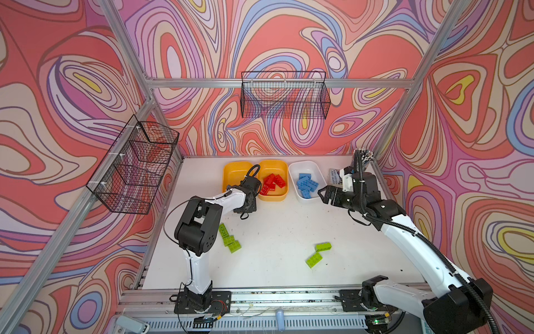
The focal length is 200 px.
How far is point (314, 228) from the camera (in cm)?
93.8
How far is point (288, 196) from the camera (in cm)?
104.9
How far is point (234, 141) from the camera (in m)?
1.21
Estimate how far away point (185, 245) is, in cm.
53.6
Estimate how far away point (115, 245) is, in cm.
74.4
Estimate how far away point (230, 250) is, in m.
0.86
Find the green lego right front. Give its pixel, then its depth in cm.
(313, 260), 83.3 cm
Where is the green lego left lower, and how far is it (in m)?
(235, 246), 0.868 m
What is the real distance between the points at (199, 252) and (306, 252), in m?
0.50
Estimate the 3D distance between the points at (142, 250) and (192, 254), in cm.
52.8
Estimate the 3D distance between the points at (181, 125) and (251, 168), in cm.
54.5
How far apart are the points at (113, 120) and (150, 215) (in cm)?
45.8
